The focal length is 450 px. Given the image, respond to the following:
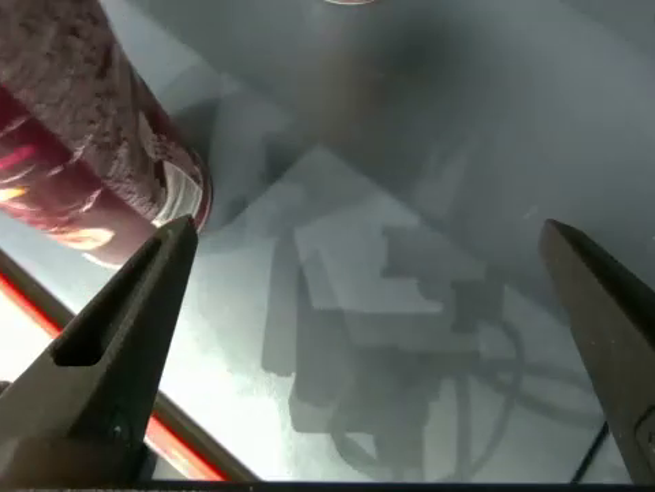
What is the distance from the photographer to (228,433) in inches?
7.46

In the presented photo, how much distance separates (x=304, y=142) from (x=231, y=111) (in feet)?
0.139

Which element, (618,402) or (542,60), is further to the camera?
(542,60)

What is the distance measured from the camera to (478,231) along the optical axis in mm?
222

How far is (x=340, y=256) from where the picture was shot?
21.5 centimetres

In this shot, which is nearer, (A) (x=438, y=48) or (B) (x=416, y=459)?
(B) (x=416, y=459)

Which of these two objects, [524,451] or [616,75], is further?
[616,75]

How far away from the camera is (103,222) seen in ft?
0.509

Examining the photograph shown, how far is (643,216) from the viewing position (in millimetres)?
230

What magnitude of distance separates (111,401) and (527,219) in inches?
8.21

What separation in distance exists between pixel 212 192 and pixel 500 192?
0.478 ft

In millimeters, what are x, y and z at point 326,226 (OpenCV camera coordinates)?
(0, -10, 218)

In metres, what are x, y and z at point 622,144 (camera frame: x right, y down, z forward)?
(0.165, -0.057, 0.242)

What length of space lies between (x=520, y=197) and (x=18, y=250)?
251 mm

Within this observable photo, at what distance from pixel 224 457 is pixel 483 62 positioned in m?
0.243

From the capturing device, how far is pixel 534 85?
0.817ft

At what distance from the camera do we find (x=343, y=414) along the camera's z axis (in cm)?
19.4

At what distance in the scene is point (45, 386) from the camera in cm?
7.1

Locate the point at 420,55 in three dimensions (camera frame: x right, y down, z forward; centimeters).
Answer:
(5.3, -10.8, 25.0)

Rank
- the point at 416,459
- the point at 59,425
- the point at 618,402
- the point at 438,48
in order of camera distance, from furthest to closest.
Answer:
the point at 438,48, the point at 416,459, the point at 618,402, the point at 59,425

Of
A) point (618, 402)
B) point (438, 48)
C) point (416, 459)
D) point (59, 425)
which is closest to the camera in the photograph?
point (59, 425)

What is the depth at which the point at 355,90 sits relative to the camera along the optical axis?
241mm

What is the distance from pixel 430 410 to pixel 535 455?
0.165 feet
